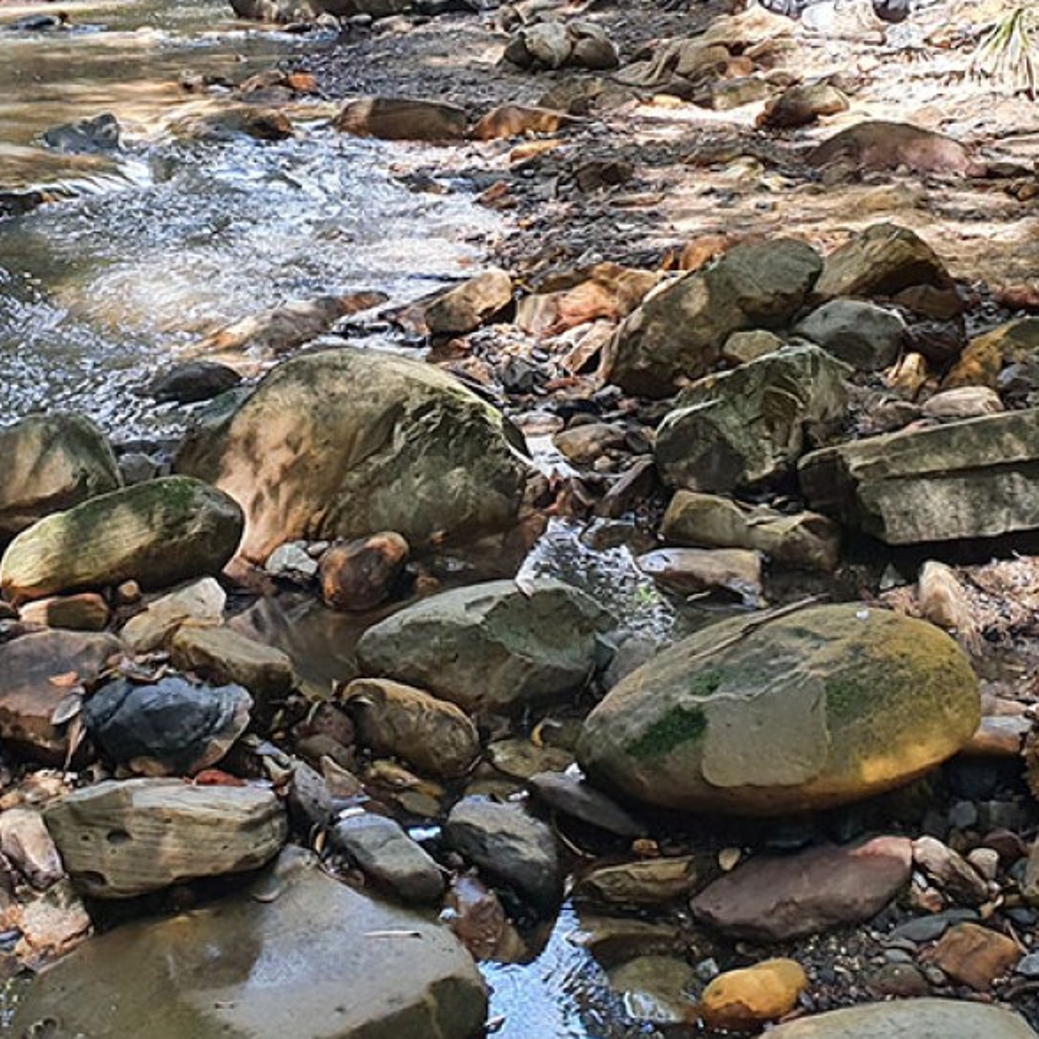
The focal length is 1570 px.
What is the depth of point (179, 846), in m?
2.352
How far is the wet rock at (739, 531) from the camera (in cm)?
343.2
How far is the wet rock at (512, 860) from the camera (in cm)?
242.8
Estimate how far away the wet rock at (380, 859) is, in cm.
238.9
